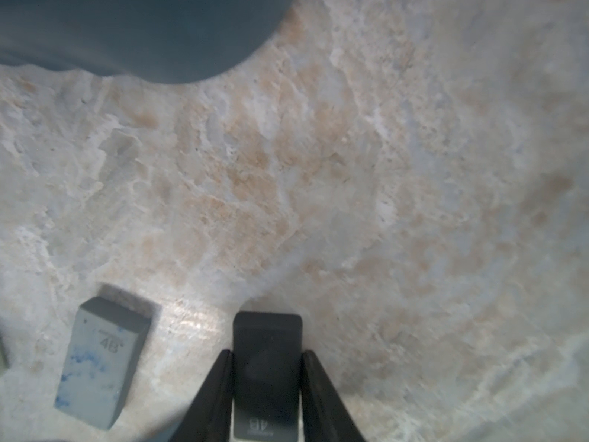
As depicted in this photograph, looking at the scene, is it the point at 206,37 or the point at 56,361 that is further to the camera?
the point at 56,361

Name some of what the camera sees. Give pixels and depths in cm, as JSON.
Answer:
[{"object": "black eraser", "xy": [267, 332], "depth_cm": 8.7}, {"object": "grey-blue eraser", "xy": [104, 358], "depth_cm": 8.7}]

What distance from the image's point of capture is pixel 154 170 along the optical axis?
0.087 m

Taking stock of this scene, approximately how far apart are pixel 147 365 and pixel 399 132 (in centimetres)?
12.8

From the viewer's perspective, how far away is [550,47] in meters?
0.085

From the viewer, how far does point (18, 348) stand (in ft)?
0.315

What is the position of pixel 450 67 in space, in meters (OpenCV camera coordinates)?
(0.049, -0.045, 0.085)

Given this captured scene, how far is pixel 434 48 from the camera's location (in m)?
0.084

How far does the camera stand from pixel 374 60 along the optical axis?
0.084 m

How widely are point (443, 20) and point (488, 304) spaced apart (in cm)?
9.0

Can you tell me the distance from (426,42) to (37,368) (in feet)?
0.624

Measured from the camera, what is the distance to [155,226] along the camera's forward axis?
0.295ft

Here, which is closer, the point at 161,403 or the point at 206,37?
the point at 206,37

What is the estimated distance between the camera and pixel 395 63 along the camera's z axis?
0.084 meters

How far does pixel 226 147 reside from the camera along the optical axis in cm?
8.7

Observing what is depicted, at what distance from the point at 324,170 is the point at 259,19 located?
0.048m

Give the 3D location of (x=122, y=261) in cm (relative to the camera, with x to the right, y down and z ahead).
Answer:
(-6.7, 1.5, 9.2)
